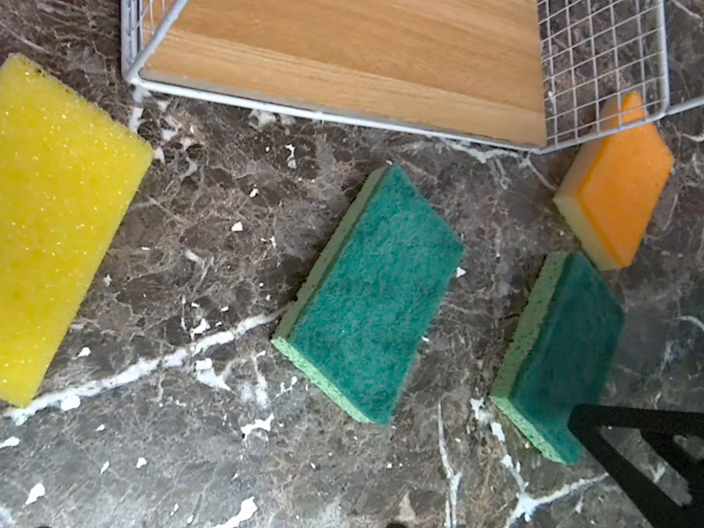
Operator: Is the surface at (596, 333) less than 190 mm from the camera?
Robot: No.
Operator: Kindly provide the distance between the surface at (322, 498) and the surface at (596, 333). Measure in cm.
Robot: About 23.2 cm.
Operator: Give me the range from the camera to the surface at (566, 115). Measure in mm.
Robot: About 446 mm.
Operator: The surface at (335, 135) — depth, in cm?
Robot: About 29.9 cm.
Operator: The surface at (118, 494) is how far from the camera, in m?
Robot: About 0.203 m.
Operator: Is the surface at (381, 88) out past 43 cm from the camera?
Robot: No.
